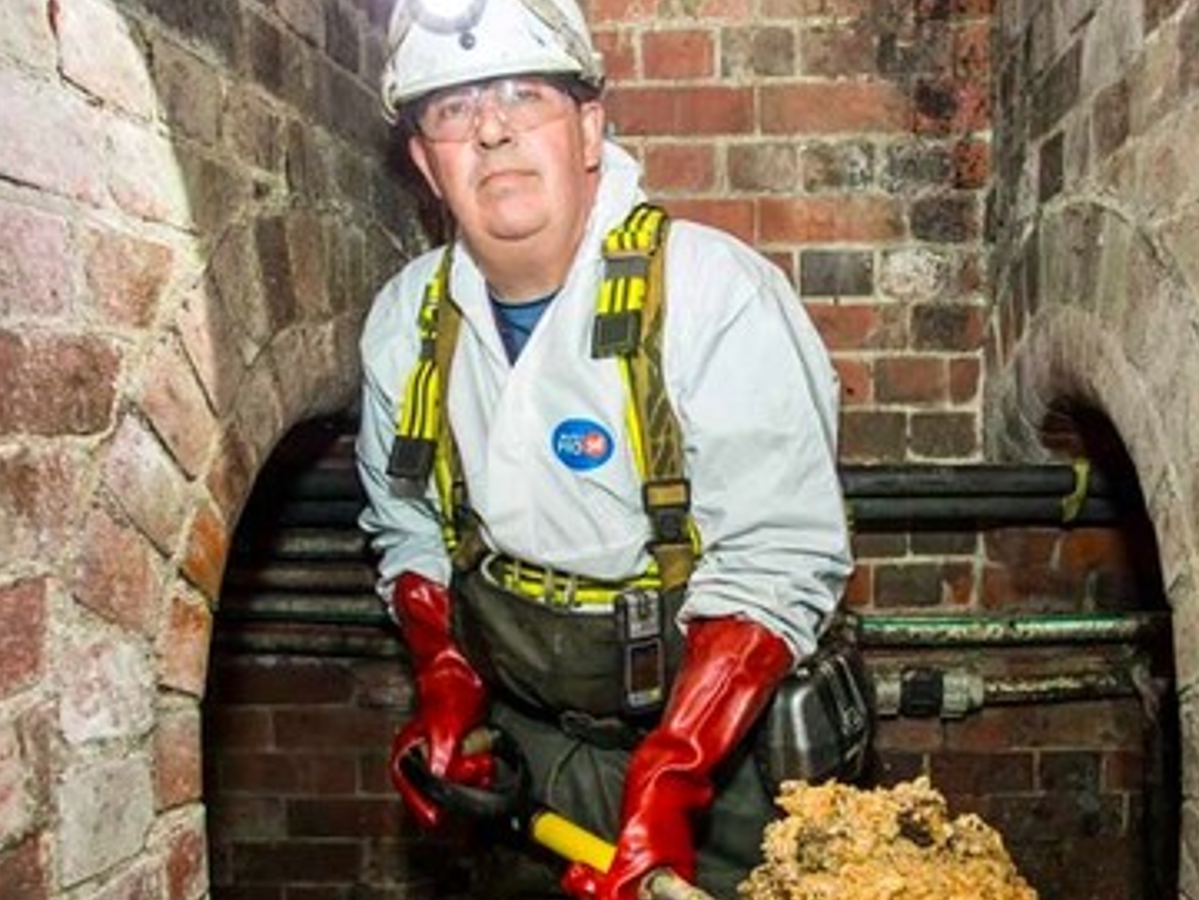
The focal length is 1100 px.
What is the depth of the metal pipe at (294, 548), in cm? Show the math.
Edges: (236, 548), (367, 548)
Actual size ≈ 32.4 cm
Size in pixels = 367 − 236 = 131 px
Distance = focal length × actual size ÷ size in pixels = 1100 × 32.4 ÷ 131 = 272.1 cm
